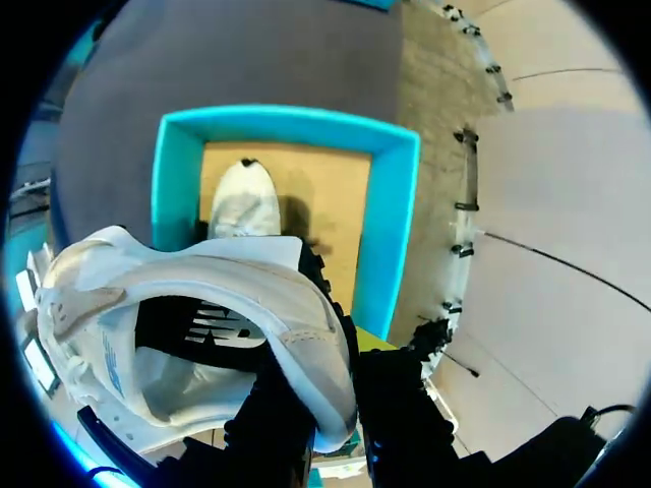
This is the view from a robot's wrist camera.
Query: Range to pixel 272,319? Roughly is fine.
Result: Pixel 272,319 is at a depth of 74 mm.
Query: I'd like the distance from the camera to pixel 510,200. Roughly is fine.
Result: From the viewpoint of this photo, pixel 510,200 is 961 mm away.
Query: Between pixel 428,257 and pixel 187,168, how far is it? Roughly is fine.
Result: In the real scene, pixel 187,168 and pixel 428,257 are separated by 1421 mm, point to point.
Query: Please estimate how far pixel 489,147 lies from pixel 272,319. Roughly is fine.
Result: A string stretched from pixel 489,147 to pixel 272,319 would measure 1542 mm.
